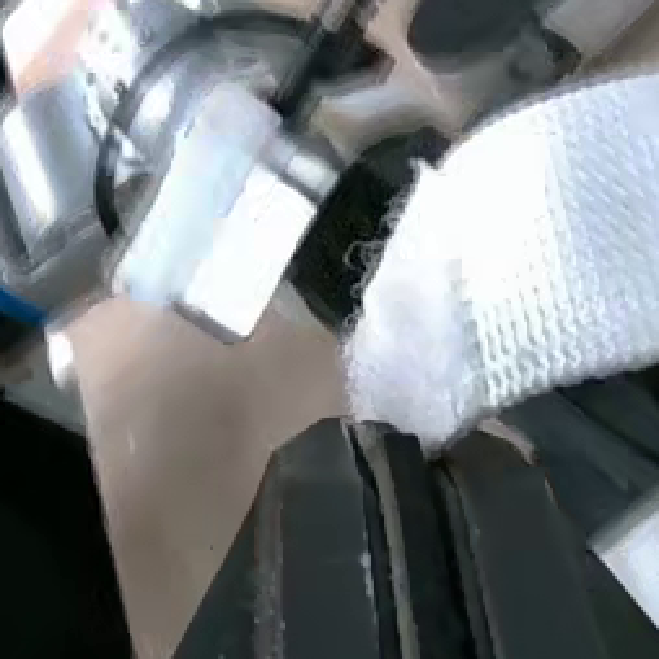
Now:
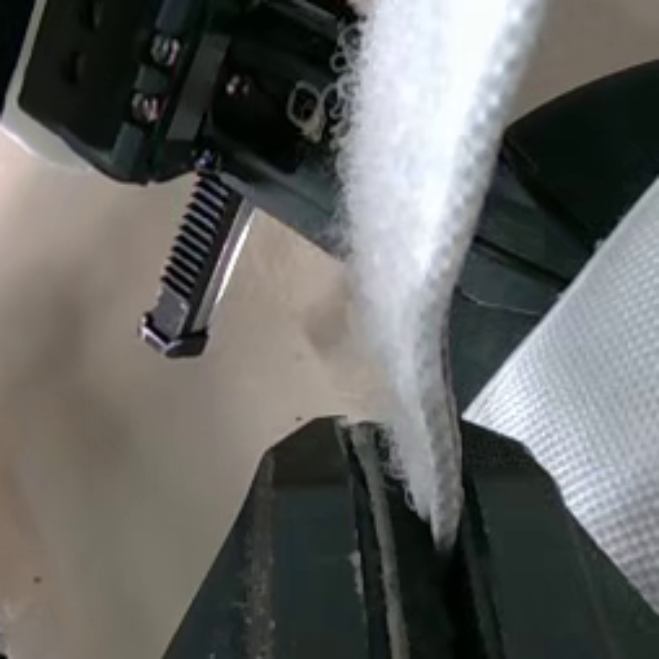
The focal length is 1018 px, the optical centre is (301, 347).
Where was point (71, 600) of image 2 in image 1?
hidden
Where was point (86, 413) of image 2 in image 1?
[237, 509]
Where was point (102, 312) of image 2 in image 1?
[261, 427]
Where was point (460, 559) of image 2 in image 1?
on the gripper
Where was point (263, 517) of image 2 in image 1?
on the gripper
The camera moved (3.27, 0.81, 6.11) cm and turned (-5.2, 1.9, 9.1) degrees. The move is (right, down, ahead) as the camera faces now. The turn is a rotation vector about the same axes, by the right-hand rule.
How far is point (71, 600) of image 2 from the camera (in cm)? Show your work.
Match in image 1: hidden, so can't triangulate
Depth ≈ 25.8 cm
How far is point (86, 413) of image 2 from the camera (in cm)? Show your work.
Match in image 1: (237, 509)
Lens distortion: small
With the camera's turn undone = (237, 509) rotated by (5.2, -1.9, -9.1) degrees = (223, 427)
Shift in x = 223 − 86 = 137 px
Pixels from centre = 223 − 301 = -78 px
Depth = (focal length × move right − pixels from centre × move ahead) ÷ shift = (1018 × 3.27 − (-78) × 6.11) ÷ 137 = (3328.86 − (-476.58)) ÷ 137 = 3805.44 ÷ 137 = 27.8 cm
